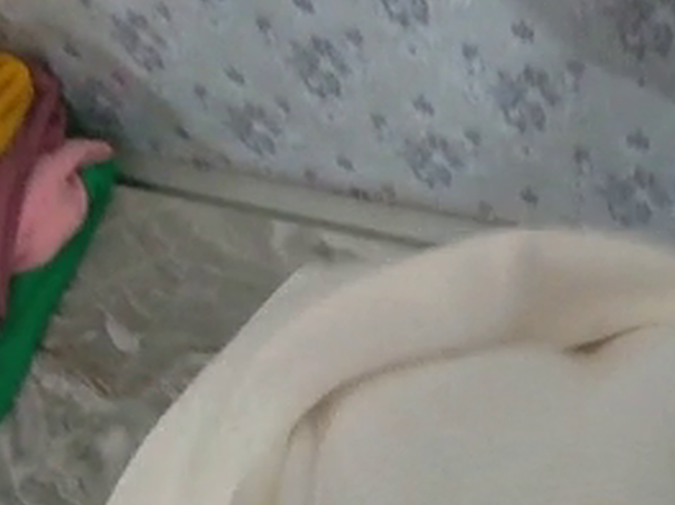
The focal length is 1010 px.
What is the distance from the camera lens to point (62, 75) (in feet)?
2.144

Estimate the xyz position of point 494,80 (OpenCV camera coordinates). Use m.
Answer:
(0.080, -0.088, 0.510)

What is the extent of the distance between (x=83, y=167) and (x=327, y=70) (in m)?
0.187

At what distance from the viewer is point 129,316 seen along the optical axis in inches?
23.60

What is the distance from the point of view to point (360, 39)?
52.1 cm

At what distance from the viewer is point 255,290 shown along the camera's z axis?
59.5cm

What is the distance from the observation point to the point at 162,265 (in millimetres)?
617

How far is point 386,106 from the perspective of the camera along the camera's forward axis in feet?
1.828

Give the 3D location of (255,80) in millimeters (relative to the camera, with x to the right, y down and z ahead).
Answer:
(-48, -100, 583)

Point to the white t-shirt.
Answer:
(494,462)

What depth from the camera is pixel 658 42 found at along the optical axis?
449 millimetres

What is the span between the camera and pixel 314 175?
641mm
